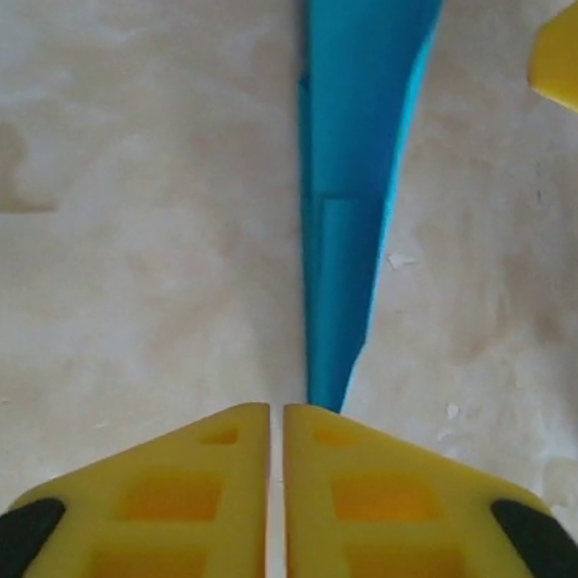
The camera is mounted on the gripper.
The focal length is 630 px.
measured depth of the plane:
23.1 centimeters
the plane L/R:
right
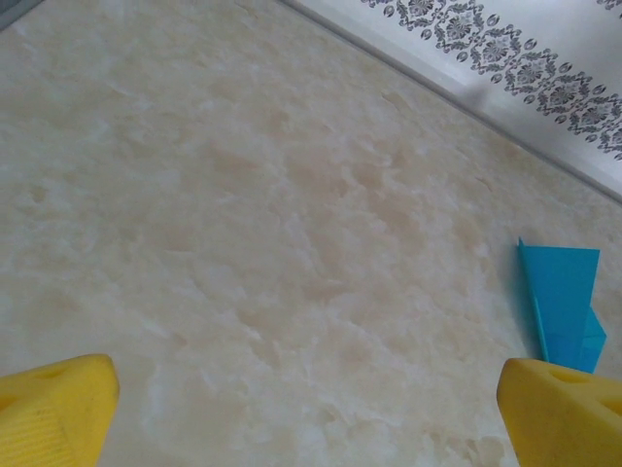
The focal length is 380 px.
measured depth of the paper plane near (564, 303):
38.9 centimeters
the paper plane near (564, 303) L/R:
right
